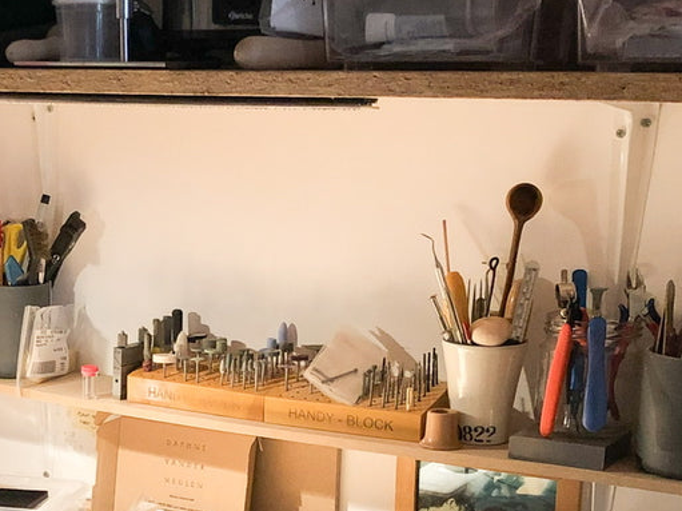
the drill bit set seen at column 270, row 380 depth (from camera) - 2.45m
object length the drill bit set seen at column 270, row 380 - 0.36m
